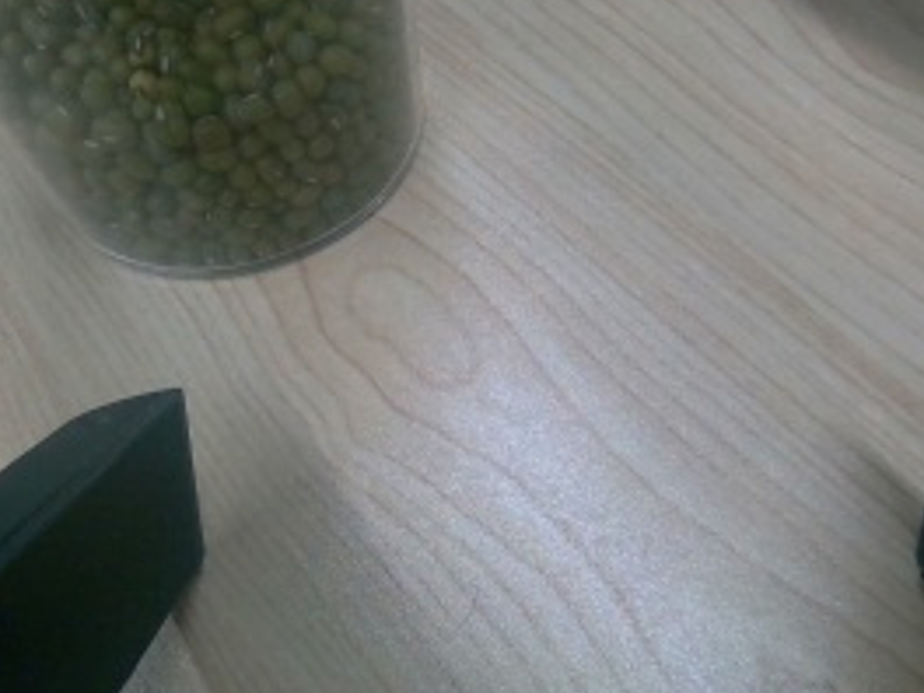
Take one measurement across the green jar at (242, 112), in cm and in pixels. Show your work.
Actual size ≈ 4.5 cm
Edge pixels: (1, 112), (414, 112)
Apparent size = 414 − 1 = 413 px
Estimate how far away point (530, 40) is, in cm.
11.3
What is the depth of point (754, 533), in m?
0.08
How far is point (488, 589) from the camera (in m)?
0.08
